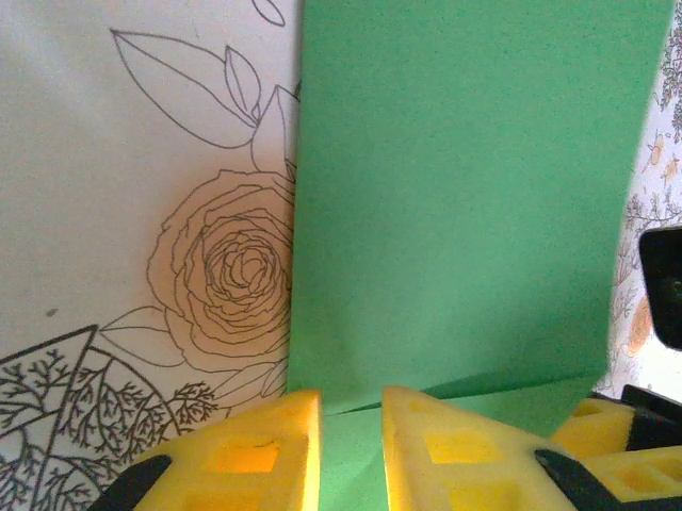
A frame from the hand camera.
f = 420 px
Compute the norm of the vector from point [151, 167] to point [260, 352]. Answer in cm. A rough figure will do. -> 4
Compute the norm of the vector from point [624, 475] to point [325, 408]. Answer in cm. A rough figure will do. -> 7
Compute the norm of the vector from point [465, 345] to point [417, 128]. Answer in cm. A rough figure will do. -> 7
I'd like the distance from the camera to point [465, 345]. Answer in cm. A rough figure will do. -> 12
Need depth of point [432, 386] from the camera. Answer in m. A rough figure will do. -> 0.12
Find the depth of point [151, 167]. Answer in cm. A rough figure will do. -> 7
